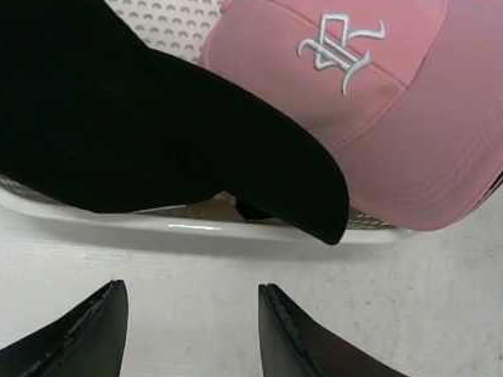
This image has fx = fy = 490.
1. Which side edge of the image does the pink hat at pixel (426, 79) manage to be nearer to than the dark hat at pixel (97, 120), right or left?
right
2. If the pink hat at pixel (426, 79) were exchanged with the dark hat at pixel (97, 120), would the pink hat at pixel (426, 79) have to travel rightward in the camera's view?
no
